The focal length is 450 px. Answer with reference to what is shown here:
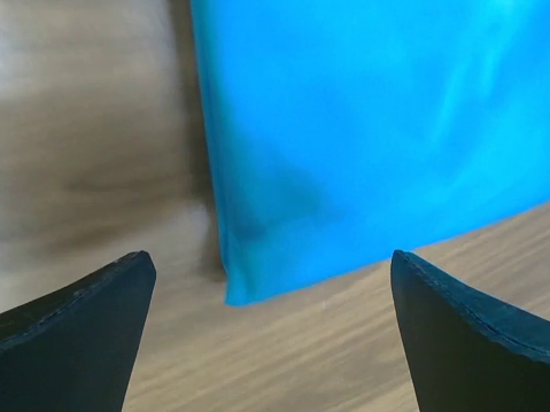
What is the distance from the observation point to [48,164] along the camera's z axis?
5.95 inches

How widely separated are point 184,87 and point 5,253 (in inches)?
3.29

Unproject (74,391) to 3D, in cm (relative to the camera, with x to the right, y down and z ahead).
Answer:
(-4.3, 4.0, 9.7)

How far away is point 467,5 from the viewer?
0.168 meters

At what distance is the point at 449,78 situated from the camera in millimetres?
176

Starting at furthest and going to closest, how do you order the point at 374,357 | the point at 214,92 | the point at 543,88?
the point at 374,357 > the point at 543,88 > the point at 214,92

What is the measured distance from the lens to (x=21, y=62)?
13.9 centimetres

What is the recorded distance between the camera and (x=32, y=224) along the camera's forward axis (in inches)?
6.11

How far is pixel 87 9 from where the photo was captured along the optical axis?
141 millimetres

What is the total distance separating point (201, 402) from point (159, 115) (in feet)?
0.444

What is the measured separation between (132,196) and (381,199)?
3.80 inches

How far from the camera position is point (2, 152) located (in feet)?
0.474

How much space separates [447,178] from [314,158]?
0.213ft

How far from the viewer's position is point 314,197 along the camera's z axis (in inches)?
6.63

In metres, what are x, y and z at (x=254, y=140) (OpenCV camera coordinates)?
(-0.007, -0.022, 0.152)

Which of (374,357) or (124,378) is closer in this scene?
(124,378)

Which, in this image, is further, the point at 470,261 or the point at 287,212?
the point at 470,261

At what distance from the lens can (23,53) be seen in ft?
0.453

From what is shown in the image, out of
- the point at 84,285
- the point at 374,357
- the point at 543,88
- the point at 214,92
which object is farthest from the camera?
the point at 374,357

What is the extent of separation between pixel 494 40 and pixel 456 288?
0.402 feet

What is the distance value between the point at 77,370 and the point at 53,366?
0.011 m

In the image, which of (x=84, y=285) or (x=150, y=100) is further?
(x=150, y=100)

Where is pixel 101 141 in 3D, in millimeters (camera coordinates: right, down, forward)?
(-59, -22, 156)
